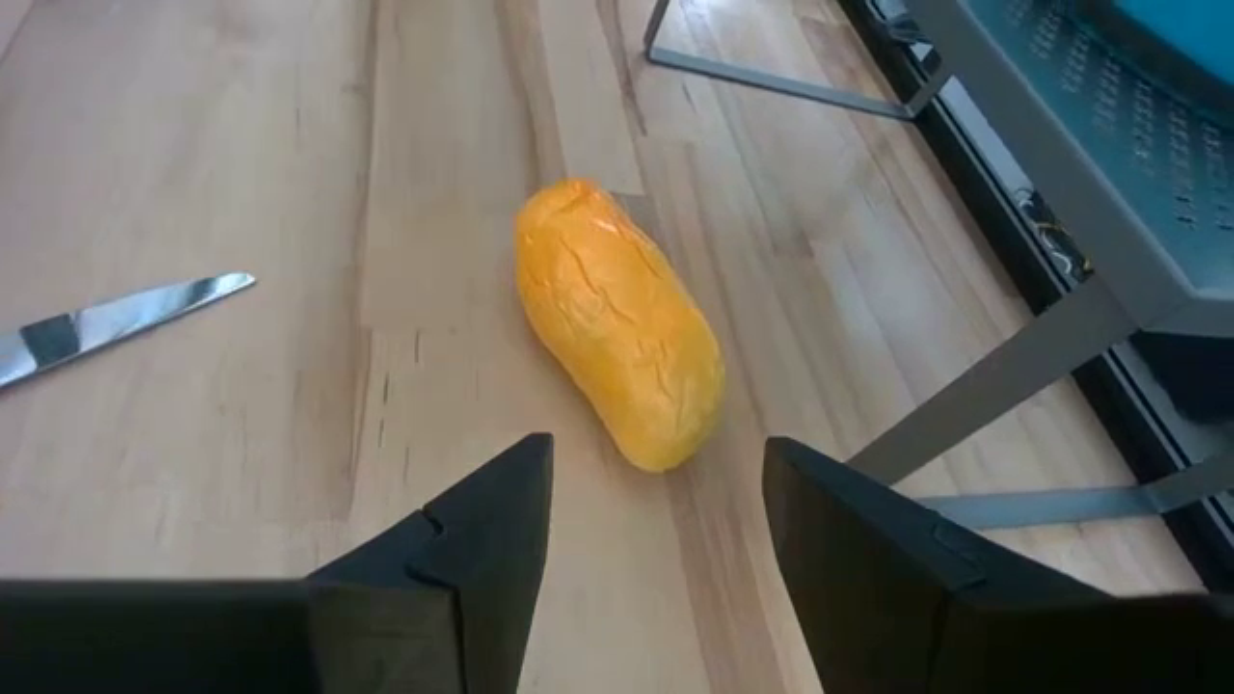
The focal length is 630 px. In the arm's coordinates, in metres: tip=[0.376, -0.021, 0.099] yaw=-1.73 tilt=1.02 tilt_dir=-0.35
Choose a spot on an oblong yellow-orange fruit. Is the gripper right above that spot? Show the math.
Oblong yellow-orange fruit: at (617, 351)
Going straight down, the gripper lands at: (534, 614)
Offset right in the picture: about 0.014 m
Offset up in the picture: about 0.078 m
Picture right, in the arm's axes = (cos(yaw), sin(yaw)) = (cos(-1.73), sin(-1.73)) = (-0.159, -0.987)
Picture up, in the arm's axes = (-sin(yaw), cos(yaw)) = (0.987, -0.159)
Move = offset right * picture right + offset up * picture up = 0.014 * (-0.159, -0.987) + 0.078 * (0.987, -0.159) = (0.075, -0.026) m
Goal = tip + move = (0.376, -0.021) + (0.075, -0.026) = (0.451, -0.047) m
Length of the move = sqrt(0.075^2 + (-0.026)^2) = 0.079 m
Lined up (within 0.02 m)? 0.079 >= 0.02, so no
